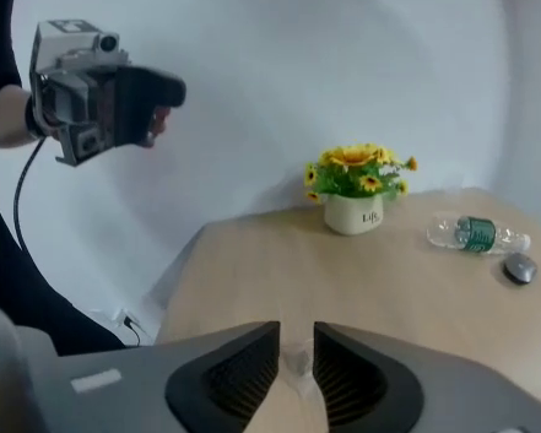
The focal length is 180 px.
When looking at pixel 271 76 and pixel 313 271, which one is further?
pixel 271 76

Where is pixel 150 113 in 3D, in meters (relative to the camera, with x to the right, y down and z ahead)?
(-0.117, -0.099, 0.156)

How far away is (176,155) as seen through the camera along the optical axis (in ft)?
1.43

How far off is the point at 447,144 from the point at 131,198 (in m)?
0.96

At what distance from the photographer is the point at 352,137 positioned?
42.6cm

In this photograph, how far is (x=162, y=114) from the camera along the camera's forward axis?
6.99 inches

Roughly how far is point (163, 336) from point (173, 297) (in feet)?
0.24

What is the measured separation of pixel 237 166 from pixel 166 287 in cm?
49.6

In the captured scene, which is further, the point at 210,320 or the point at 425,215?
the point at 425,215

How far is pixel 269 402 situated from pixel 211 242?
33.6 centimetres

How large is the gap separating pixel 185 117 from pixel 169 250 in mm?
379

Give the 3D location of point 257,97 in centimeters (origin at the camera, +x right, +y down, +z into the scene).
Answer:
(-3.6, -26.8, 38.9)

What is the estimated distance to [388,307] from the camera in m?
0.19

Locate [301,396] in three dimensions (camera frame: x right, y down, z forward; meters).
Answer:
(0.023, 0.170, 0.127)

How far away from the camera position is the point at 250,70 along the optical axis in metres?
0.36

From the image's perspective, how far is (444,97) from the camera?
0.36 m

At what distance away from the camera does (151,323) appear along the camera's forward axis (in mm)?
693

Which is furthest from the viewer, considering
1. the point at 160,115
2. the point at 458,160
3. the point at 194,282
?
the point at 458,160

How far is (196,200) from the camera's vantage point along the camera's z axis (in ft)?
1.59

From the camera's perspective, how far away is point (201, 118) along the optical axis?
0.41 metres

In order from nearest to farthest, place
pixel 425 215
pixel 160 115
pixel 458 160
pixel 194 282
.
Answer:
pixel 160 115 < pixel 194 282 < pixel 425 215 < pixel 458 160

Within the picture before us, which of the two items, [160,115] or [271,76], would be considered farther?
[271,76]

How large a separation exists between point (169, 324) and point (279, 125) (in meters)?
0.44
